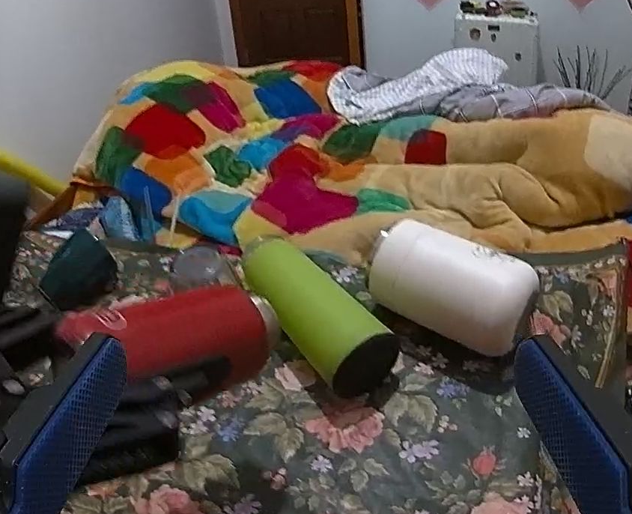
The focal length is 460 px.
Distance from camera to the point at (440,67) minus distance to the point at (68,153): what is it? -25.0 inches
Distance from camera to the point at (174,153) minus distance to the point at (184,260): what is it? 18.1 inches
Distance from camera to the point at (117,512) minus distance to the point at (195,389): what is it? 3.9 inches
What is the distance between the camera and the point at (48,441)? 3.0 inches
